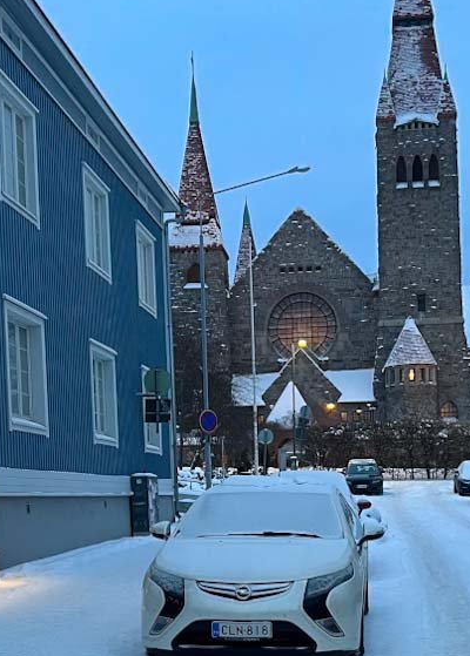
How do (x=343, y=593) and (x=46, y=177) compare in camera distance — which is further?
(x=46, y=177)

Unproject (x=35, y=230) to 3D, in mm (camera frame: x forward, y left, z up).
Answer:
(16010, 2787, 1366)

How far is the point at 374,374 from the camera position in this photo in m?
72.0

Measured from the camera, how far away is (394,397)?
68143 millimetres

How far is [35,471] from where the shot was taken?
599 inches

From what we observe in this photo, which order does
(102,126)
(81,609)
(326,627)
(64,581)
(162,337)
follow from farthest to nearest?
(162,337), (102,126), (64,581), (81,609), (326,627)

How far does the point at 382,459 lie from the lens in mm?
53944

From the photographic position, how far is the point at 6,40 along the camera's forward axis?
1511 centimetres

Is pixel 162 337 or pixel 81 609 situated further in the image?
pixel 162 337

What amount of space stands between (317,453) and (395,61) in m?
32.0

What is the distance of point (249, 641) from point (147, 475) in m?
14.2

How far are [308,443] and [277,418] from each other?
8.42 meters

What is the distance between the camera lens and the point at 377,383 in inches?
2778

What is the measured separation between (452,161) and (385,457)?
2644 cm

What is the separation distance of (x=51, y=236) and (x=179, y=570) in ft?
32.3

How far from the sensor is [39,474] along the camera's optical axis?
50.2ft

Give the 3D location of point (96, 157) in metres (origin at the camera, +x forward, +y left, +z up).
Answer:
(20.01, 2.42, 2.99)

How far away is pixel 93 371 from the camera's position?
19351 mm

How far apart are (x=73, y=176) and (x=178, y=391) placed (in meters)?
45.8

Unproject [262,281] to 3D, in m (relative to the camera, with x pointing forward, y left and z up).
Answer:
(76.26, -1.88, 3.17)

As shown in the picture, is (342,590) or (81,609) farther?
(81,609)

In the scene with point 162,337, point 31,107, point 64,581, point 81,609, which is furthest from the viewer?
point 162,337

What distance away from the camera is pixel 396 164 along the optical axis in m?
73.6
